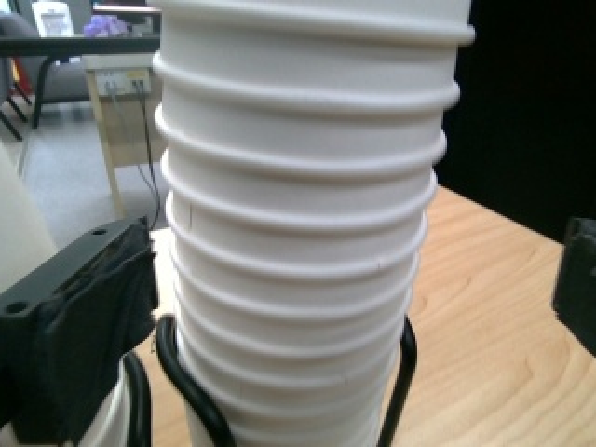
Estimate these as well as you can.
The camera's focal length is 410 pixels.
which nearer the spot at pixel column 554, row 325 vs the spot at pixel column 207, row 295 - The spot at pixel column 207, row 295.
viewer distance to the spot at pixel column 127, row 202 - 174.4 cm.
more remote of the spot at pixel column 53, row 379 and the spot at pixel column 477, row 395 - The spot at pixel column 477, row 395.
